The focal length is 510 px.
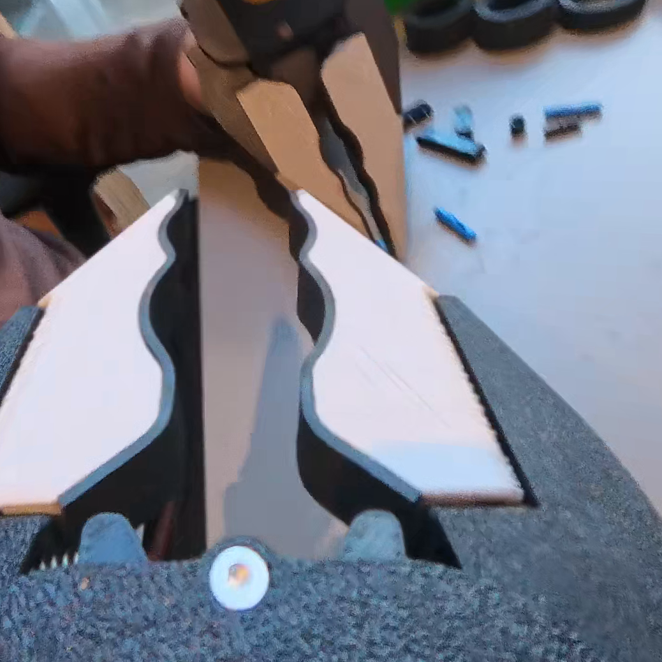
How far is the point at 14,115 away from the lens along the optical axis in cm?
33.7

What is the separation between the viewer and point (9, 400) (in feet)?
0.230

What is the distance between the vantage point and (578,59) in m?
0.286

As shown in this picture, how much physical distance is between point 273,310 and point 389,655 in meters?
0.207

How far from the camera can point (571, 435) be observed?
0.265 ft

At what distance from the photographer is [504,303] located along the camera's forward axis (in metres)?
0.224

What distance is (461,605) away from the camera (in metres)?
0.058

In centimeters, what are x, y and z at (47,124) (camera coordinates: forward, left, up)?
(33.9, 21.5, 15.7)

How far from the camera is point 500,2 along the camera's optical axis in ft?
1.011

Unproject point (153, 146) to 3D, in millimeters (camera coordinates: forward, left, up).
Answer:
(343, 131, 136)

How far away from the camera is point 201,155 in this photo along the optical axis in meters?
0.346

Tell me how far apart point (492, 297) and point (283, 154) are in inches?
4.24

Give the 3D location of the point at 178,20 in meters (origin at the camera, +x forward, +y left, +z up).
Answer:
(0.298, 0.100, 0.205)

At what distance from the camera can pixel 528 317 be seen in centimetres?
21.8

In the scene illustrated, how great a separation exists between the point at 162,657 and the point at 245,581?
0.038 ft
